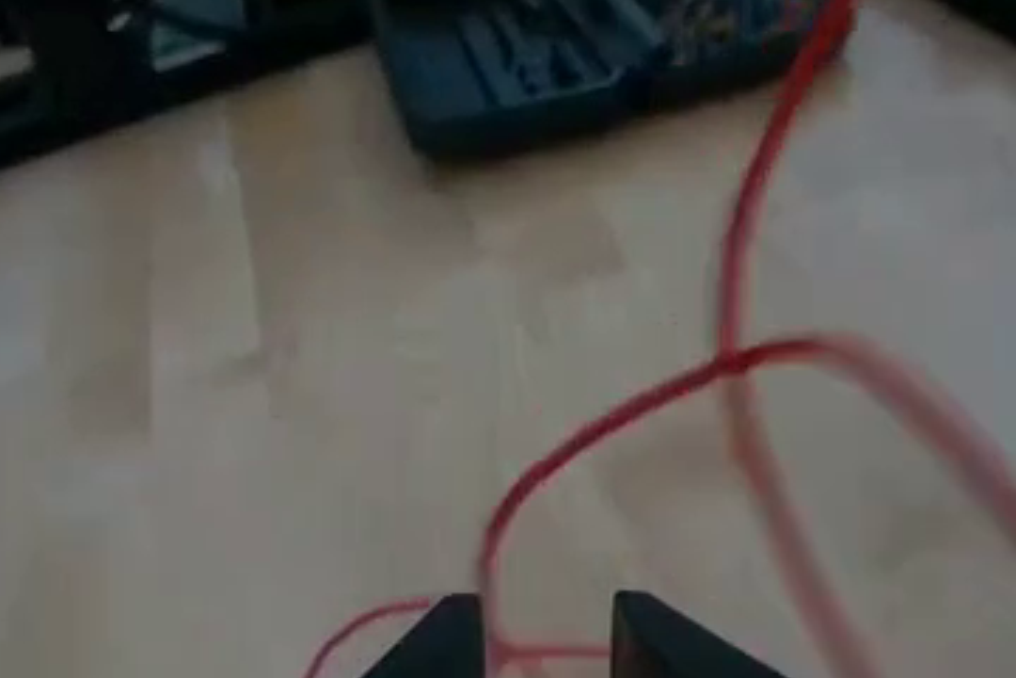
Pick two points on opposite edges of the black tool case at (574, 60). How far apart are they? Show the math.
Physical size ≈ 16.9 cm
Edge pixels: (382, 60), (788, 60)
Size in the image = 788 − 382 = 406 px
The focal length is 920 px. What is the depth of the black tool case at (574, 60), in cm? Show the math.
Distance = focal length × physical size / size in the image = 920 × 16.9 / 406 = 38.3 cm
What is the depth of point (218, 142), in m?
0.439
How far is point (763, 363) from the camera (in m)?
0.266
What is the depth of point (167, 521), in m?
0.278
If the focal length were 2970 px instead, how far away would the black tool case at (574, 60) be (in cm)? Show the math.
Distance = focal length × physical size / size in the image = 2970 × 16.9 / 406 = 123.6 cm
